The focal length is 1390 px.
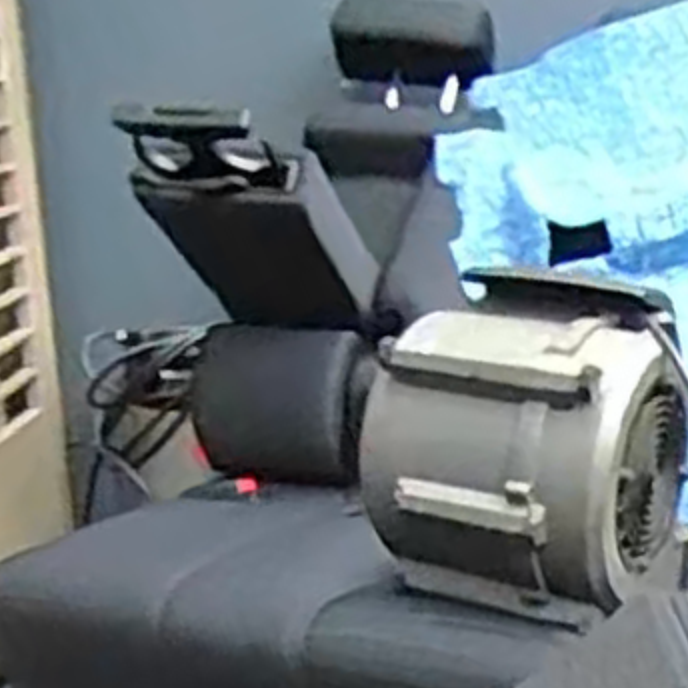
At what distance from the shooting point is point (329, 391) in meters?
1.540

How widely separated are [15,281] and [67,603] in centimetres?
64.2

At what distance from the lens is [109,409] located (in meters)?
1.849

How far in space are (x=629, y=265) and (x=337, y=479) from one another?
1.344 ft

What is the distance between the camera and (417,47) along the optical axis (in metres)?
1.786

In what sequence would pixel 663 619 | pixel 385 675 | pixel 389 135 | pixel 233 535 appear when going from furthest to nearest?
pixel 389 135 > pixel 233 535 > pixel 385 675 > pixel 663 619

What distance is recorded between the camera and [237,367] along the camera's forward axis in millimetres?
1612

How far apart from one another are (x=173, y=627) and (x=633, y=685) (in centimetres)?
50.3

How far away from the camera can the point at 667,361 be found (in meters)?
1.115

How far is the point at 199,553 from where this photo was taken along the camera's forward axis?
1298 millimetres

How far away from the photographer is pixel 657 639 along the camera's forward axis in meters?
0.863

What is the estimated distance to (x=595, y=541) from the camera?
3.495ft

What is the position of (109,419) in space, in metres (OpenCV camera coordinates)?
(-0.306, 0.100, 1.858)

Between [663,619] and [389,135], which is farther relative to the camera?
[389,135]

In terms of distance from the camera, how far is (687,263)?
1.515 m

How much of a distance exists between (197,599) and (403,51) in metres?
0.838

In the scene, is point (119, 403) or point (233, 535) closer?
point (233, 535)

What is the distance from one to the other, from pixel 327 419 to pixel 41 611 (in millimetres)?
420

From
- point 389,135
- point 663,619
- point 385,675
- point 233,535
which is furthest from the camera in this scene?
point 389,135

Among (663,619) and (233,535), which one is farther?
(233,535)

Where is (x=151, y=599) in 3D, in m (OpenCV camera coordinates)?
(-0.170, 0.225, 1.229)

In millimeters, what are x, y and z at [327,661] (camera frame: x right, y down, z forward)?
(-15, 256, 1110)

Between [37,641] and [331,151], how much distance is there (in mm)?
720
